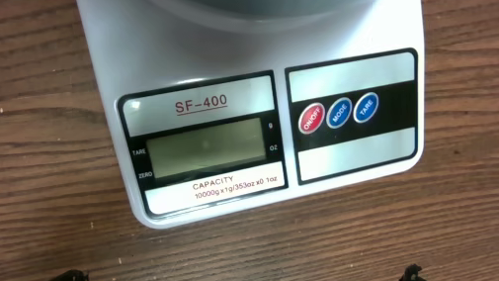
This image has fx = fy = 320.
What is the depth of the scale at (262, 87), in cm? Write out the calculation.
Real span ~ 15.3 cm
Edges: (106, 112), (423, 112)
Apparent span = 423 - 106 = 317 px
Depth = focal length * real span / apparent span = 320 * 15.3 / 317 = 15.4 cm
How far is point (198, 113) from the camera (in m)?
0.141
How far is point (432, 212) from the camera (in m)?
0.196
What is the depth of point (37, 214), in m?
0.152
